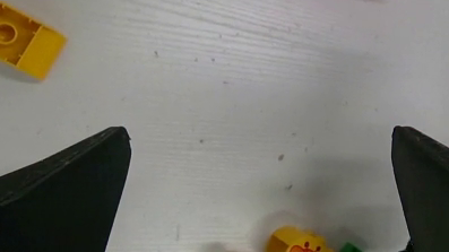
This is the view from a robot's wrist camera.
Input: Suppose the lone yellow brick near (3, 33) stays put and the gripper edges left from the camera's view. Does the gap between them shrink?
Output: Yes
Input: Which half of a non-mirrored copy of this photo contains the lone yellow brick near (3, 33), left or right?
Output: Left
